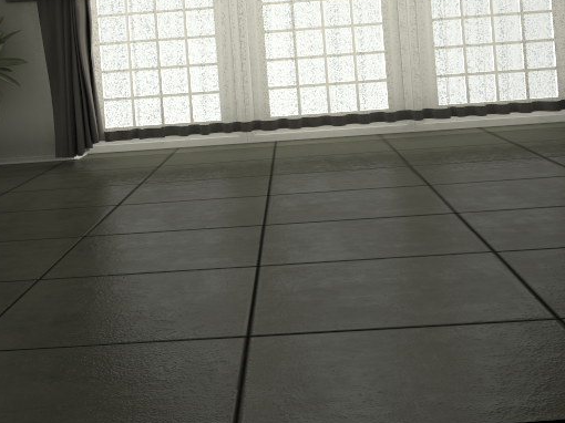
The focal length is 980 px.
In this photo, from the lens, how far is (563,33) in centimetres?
549

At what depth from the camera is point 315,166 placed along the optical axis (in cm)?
458

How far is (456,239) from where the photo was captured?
2.80m

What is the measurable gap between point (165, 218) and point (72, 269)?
0.74 m

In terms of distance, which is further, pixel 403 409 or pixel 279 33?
pixel 279 33

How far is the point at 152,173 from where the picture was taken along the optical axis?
475cm

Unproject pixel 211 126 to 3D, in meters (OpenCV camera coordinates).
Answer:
(-0.41, -0.48, 5.59)

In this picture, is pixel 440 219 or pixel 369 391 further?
pixel 440 219

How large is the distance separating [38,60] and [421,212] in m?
3.08

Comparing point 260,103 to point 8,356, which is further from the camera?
point 260,103

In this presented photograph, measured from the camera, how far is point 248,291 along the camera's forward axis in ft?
7.82

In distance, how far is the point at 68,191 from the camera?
4.33 meters

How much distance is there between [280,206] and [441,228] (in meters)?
0.75

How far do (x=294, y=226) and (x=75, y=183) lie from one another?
1.75 metres

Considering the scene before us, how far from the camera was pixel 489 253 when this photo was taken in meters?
2.62

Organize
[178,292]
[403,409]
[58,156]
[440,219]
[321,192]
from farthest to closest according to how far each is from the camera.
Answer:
[58,156] > [321,192] > [440,219] > [178,292] > [403,409]

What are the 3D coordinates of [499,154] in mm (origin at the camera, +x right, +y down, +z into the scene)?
(994, -264, 4570)

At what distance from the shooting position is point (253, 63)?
5.54 metres

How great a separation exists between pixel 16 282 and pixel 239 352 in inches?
36.9

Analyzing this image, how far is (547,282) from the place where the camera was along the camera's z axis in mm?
2290

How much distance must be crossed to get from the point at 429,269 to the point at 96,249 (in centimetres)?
105

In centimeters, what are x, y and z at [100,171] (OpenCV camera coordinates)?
(-93, -20, 499)

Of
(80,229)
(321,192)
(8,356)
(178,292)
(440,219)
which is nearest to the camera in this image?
(8,356)
